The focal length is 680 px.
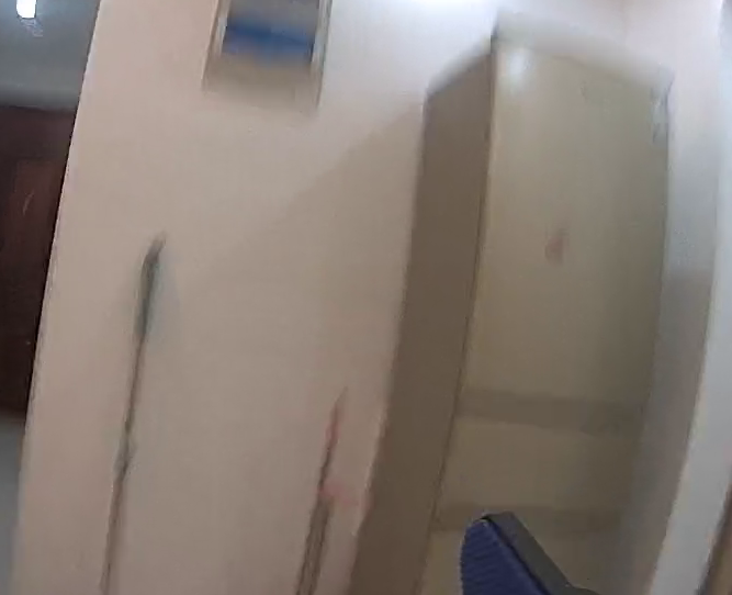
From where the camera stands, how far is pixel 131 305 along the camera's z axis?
164.2cm

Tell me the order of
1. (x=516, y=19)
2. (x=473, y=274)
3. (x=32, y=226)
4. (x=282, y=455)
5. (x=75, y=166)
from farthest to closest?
(x=32, y=226) → (x=516, y=19) → (x=282, y=455) → (x=75, y=166) → (x=473, y=274)

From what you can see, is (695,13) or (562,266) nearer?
(562,266)

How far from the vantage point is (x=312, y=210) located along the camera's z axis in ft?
5.854

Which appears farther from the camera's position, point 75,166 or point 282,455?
point 282,455

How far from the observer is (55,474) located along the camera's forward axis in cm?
157.3

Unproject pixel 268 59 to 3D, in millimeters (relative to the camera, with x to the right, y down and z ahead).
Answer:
(-242, -646, 1748)

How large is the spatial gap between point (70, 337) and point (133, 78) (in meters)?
0.708

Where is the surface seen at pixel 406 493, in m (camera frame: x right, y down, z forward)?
(0.110, 0.460, 1.569)

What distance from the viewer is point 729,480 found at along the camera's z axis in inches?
68.12

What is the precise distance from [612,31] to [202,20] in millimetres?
1384

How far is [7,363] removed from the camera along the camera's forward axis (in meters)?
3.806

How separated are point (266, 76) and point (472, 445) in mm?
1081

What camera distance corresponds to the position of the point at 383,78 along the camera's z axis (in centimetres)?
184.6

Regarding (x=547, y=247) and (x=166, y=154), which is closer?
(x=547, y=247)

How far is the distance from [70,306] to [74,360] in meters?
0.140

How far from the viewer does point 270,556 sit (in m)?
1.741

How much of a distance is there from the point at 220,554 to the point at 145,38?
1413 millimetres

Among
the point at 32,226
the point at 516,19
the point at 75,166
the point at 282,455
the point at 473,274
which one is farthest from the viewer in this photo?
the point at 32,226

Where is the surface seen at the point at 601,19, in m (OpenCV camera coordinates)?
(0.862, -0.931, 2.097)

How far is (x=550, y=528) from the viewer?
1.459 meters

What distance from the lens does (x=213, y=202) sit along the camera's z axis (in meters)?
1.707

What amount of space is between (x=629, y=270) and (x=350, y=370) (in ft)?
2.551
